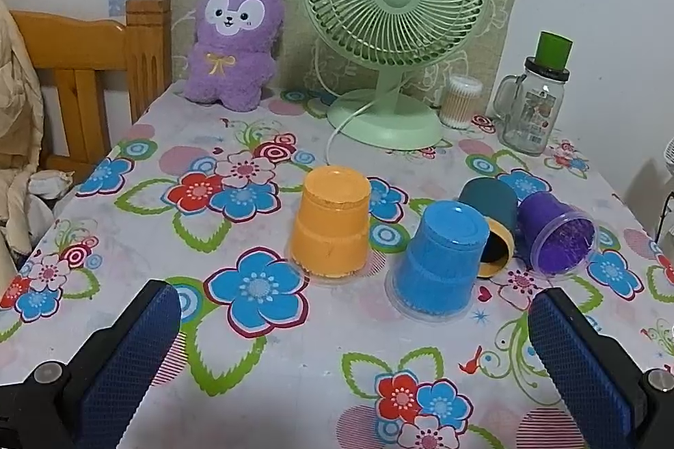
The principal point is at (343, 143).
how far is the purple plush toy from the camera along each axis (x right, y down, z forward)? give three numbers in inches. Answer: (-6.4, -7.1, 21.9)
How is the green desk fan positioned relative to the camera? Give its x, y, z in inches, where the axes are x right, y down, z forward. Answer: (1.9, -6.4, 17.3)
